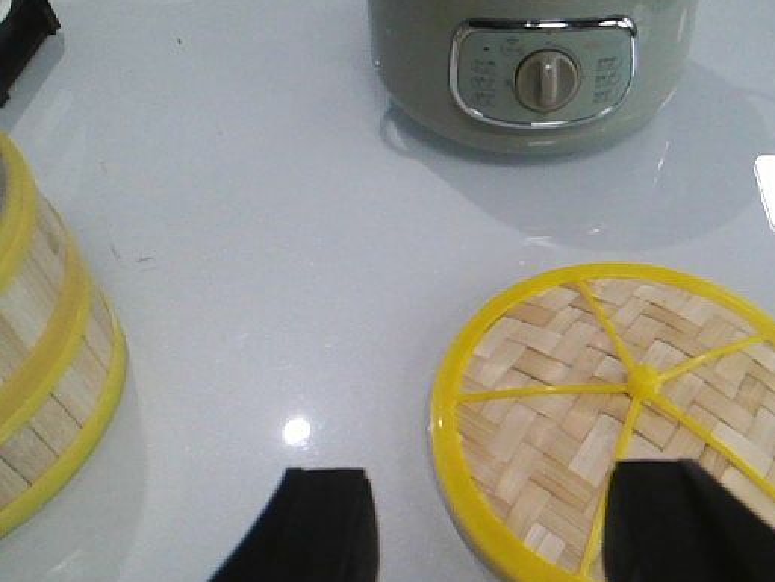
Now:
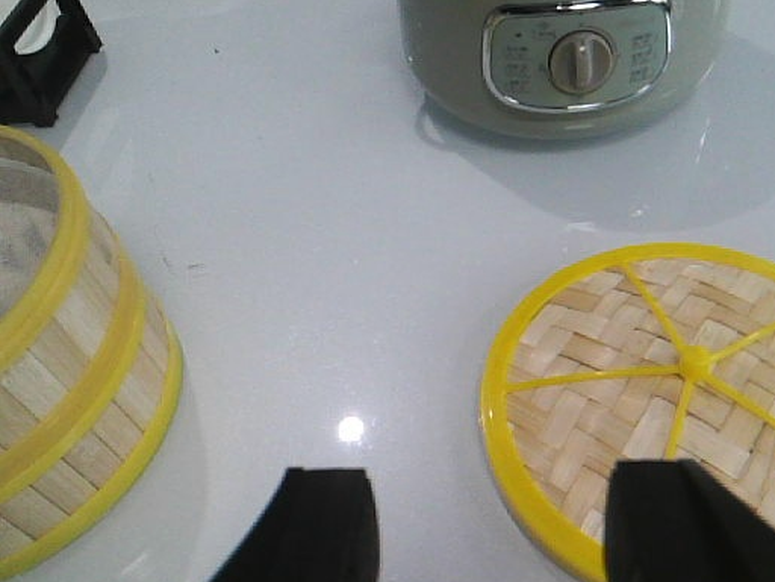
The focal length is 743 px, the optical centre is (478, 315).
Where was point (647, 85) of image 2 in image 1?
[609, 107]
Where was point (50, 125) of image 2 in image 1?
[0, 105]
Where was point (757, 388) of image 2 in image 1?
[701, 410]
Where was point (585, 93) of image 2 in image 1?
[549, 110]
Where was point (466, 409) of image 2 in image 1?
[416, 418]
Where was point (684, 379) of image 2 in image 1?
[632, 398]
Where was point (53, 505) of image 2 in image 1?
out of view
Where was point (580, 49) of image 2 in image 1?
[546, 67]
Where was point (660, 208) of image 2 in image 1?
[617, 227]
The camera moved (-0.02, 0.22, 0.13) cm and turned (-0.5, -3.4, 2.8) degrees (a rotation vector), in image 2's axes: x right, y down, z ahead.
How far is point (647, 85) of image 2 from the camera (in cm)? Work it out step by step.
In image 1: (609, 107)
Lens distortion: small
Without the rotation = (609, 107) rotated by (0.5, 3.4, -2.8) degrees = (645, 90)
Disparity in y = 90 - 85 = 5 px, too small to triangulate
Depth ~ 50.5 cm
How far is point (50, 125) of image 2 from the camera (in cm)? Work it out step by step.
In image 1: (0, 105)
Lens distortion: small
Without the rotation = (0, 105) rotated by (0.5, 3.4, -2.8) degrees = (50, 127)
Disparity in y = 127 - 125 = 2 px, too small to triangulate
Depth ~ 62.2 cm
